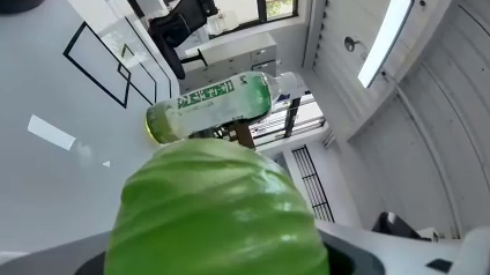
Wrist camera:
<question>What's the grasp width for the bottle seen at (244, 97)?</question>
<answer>0.057 metres.</answer>
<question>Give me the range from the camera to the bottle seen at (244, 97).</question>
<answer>0.221 metres.</answer>
